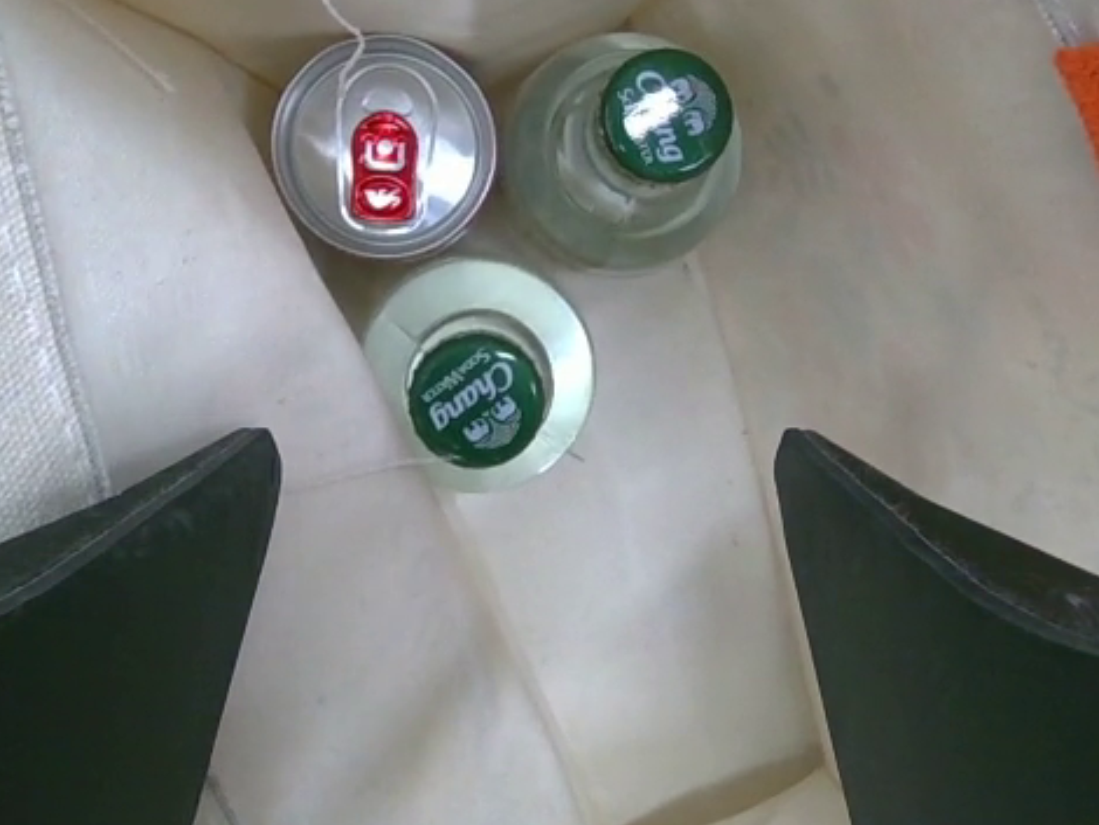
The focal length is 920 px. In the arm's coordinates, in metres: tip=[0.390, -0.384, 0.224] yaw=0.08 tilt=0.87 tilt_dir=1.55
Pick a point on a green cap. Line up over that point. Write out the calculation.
Green cap: pixel (475, 393)
Spot straight below the gripper: (512, 424)
Gap right in the image ≈ -0.007 m
Gap up in the image ≈ 0.007 m
Image right, in the arm's axes = (cos(yaw), sin(yaw)) = (cos(0.08), sin(0.08)) = (0.997, 0.080)
Image up, in the arm's axes = (-sin(yaw), cos(yaw)) = (-0.080, 0.997)
Move = gap right * image right + gap up * image up = -0.007 * (0.997, 0.080) + 0.007 * (-0.080, 0.997) = (-0.008, 0.006) m
Target = tip + move = (0.390, -0.384) + (-0.008, 0.006) = (0.382, -0.378) m
Distance to move = sqrt((-0.008)^2 + 0.006^2) = 0.010 m
Lined up before moving (within 0.02 m)? 0.010 < 0.02, so yes
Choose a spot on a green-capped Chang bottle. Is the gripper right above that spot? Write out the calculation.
Green-capped Chang bottle: pixel (620, 148)
Spot straight below the gripper: (512, 424)
Gap right in the image ≈ 0.022 m
Gap up in the image ≈ 0.055 m
Image right, in the arm's axes = (cos(yaw), sin(yaw)) = (cos(0.08), sin(0.08)) = (0.997, 0.080)
Image up, in the arm's axes = (-sin(yaw), cos(yaw)) = (-0.080, 0.997)
Move = gap right * image right + gap up * image up = 0.022 * (0.997, 0.080) + 0.055 * (-0.080, 0.997) = (0.018, 0.057) m
Target = tip + move = (0.390, -0.384) + (0.018, 0.057) = (0.408, -0.327) m
Distance to move = sqrt(0.018^2 + 0.057^2) = 0.060 m
Lined up (within 0.02 m)? 0.060 >= 0.02, so no
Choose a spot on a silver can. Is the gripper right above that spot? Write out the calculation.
Silver can: pixel (382, 169)
Spot straight below the gripper: (512, 424)
Gap right in the image ≈ -0.029 m
Gap up in the image ≈ 0.056 m
Image right, in the arm's axes = (cos(yaw), sin(yaw)) = (cos(0.08), sin(0.08)) = (0.997, 0.080)
Image up, in the arm's axes = (-sin(yaw), cos(yaw)) = (-0.080, 0.997)
Move = gap right * image right + gap up * image up = -0.029 * (0.997, 0.080) + 0.056 * (-0.080, 0.997) = (-0.033, 0.054) m
Target = tip + move = (0.390, -0.384) + (-0.033, 0.054) = (0.357, -0.330) m
Distance to move = sqrt((-0.033)^2 + 0.054^2) = 0.063 m
Lined up (within 0.02 m)? 0.063 >= 0.02, so no
